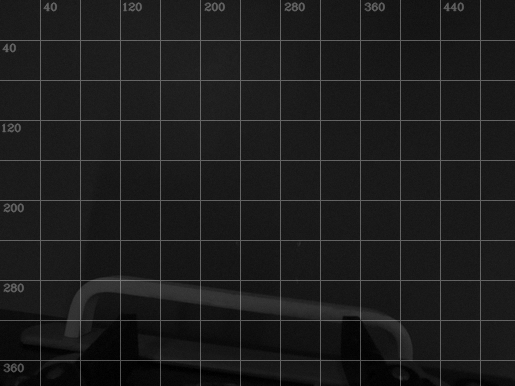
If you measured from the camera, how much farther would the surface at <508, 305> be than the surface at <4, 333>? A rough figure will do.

12 cm

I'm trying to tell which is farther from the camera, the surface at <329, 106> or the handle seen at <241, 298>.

the surface at <329, 106>

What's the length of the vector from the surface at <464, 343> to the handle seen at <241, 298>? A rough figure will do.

25 cm

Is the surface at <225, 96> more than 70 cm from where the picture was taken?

no

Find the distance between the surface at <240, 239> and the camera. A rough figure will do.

31 cm

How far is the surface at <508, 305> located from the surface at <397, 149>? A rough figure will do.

17 cm

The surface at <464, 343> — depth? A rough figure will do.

30 cm

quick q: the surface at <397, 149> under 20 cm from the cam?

no

